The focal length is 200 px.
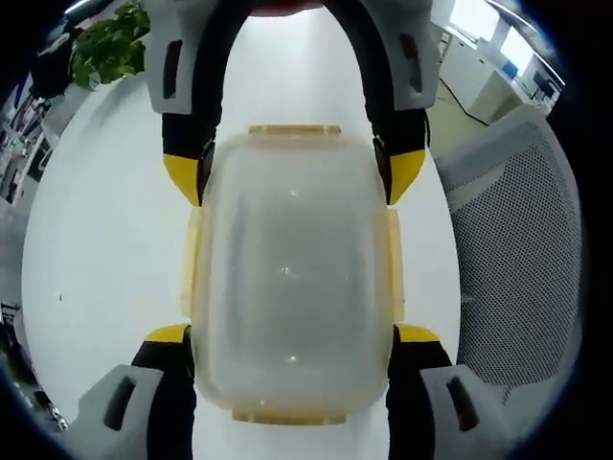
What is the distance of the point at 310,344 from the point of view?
0.474ft

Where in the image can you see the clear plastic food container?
(292, 278)

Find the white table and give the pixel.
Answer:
(105, 249)

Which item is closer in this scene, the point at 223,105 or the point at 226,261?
the point at 226,261

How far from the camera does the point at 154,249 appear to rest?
171 millimetres

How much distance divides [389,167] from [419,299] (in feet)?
0.422

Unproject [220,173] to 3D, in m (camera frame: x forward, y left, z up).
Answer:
(0.168, 0.071, 0.052)

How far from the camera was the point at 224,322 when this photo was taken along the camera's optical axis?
14.2 centimetres

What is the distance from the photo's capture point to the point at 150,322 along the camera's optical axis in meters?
0.149

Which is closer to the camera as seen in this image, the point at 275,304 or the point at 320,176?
the point at 275,304

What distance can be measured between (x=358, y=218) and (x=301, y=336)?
0.356 feet

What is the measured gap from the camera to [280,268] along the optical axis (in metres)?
0.158

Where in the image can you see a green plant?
[105,43]

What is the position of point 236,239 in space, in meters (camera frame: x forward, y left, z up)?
(0.159, 0.052, -0.006)

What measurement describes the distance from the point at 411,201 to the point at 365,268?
9.2 cm

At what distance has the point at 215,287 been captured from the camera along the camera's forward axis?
0.149 m

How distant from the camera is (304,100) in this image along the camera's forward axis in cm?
22.9

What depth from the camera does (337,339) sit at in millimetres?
146

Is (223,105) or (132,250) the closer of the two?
(132,250)

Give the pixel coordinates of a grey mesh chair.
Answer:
[517,249]

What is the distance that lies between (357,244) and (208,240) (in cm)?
12.4
